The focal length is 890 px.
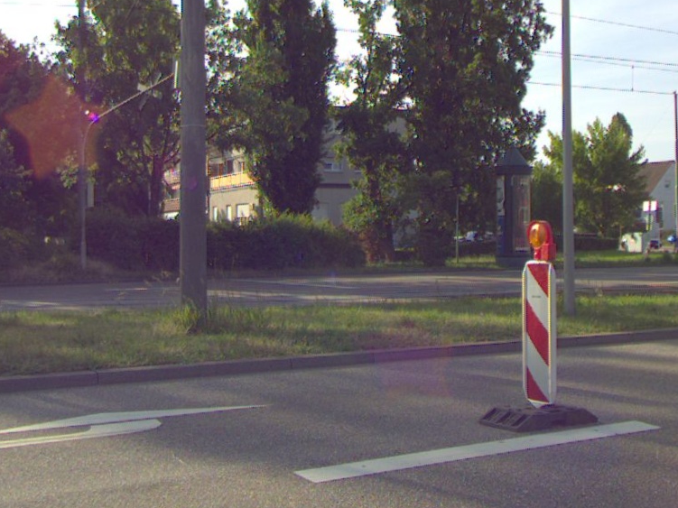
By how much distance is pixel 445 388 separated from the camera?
7908 millimetres

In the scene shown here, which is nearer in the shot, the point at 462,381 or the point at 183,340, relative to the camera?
the point at 462,381

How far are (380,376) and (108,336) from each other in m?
3.03

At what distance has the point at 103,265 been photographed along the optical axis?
90.7ft

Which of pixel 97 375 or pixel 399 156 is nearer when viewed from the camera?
pixel 97 375

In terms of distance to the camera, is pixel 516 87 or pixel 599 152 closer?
pixel 516 87

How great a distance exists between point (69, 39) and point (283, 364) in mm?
23646

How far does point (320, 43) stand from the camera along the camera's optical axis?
4750 centimetres

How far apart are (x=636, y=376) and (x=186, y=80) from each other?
19.6ft

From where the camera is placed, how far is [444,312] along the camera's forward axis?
1234cm

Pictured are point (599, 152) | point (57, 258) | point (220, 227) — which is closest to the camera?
point (57, 258)

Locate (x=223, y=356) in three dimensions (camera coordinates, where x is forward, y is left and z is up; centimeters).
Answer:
(856, 113, -95)

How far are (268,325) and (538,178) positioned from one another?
198 ft

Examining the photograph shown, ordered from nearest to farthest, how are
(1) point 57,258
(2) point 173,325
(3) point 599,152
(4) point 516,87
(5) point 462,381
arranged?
(5) point 462,381, (2) point 173,325, (1) point 57,258, (4) point 516,87, (3) point 599,152

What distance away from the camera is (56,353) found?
812cm

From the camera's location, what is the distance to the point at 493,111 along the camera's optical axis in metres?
45.9

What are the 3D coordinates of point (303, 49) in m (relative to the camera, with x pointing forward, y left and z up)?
(47.02, 1.92, 10.50)

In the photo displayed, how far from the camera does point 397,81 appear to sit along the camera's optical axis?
47664 millimetres

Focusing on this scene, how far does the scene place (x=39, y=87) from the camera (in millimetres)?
32211

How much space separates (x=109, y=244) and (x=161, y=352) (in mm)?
21456

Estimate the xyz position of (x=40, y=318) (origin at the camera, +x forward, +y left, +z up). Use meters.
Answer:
(11.51, 3.96, -0.83)

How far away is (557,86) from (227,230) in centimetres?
2032

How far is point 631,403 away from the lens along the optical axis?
293 inches
